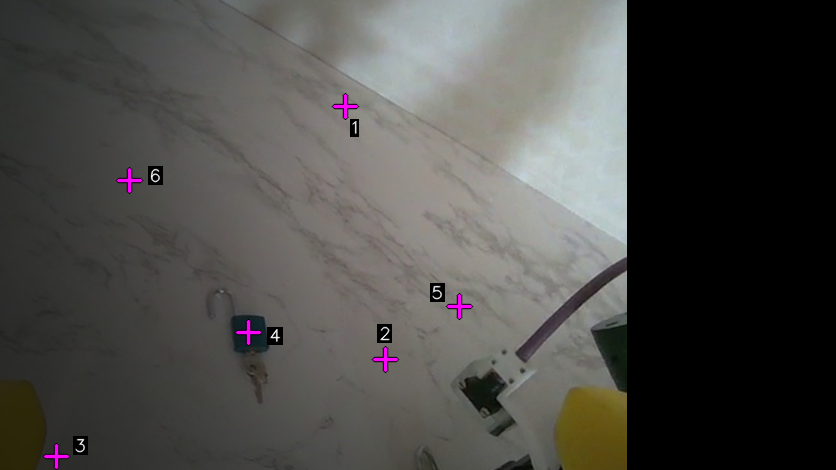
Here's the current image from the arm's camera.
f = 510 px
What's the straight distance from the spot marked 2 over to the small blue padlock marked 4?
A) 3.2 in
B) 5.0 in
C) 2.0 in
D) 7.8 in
B
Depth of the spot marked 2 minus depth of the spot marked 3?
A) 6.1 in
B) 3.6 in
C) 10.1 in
A
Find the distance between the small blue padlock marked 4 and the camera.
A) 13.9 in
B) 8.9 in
A
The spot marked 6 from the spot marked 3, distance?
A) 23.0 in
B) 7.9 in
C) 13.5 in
B
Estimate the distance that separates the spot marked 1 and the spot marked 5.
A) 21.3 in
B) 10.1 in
B
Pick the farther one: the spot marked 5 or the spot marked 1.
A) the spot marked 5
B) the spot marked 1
B
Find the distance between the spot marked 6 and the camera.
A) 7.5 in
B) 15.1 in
B
